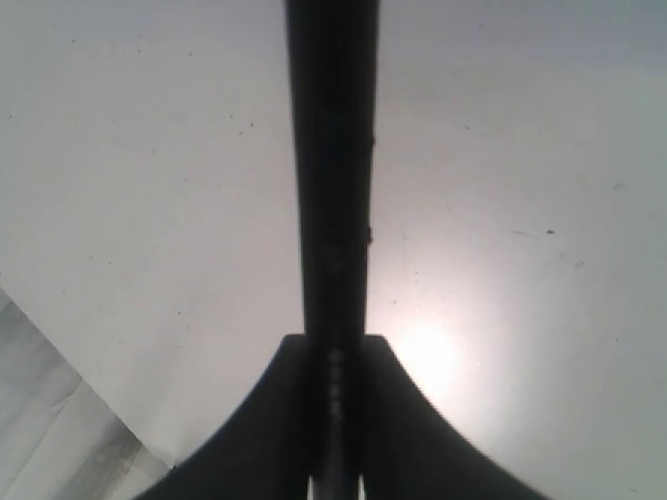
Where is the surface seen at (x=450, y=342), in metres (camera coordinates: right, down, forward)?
(0.047, 0.037, 0.220)

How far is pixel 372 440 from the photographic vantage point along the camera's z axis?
0.075 metres

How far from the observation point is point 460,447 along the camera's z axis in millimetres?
75

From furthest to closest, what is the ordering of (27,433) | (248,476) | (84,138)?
(27,433)
(84,138)
(248,476)

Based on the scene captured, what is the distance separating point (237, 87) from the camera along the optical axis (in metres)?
0.159

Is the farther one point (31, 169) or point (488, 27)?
point (31, 169)

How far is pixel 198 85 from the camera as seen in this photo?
0.165 metres

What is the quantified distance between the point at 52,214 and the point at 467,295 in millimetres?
217

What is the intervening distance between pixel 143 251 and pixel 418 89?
0.186 metres

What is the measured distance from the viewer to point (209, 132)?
18.0 cm

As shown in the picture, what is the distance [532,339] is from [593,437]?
0.071m

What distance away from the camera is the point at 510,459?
28.9 centimetres

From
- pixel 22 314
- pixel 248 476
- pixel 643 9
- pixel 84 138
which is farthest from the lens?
pixel 22 314

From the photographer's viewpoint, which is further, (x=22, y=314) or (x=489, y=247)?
(x=22, y=314)

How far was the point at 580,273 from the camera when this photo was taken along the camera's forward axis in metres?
0.160

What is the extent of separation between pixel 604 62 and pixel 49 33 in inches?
6.54

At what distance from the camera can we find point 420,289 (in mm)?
200

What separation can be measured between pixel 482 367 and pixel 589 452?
0.068 meters

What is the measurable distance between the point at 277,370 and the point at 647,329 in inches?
4.96

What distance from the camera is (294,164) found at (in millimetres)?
173

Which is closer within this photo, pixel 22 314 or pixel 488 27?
pixel 488 27

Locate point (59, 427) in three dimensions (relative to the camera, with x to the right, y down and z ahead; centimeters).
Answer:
(-35.2, 22.7, 71.0)

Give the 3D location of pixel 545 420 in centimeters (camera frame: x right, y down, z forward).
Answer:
(9.1, 7.3, 23.9)
